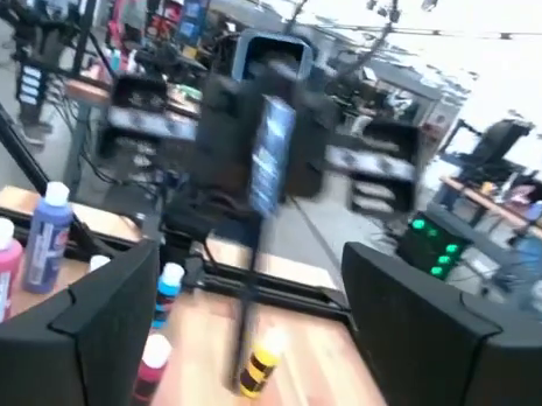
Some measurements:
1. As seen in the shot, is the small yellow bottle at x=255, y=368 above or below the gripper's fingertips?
below
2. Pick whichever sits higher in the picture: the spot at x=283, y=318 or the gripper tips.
the gripper tips
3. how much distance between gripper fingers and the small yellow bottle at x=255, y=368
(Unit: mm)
440
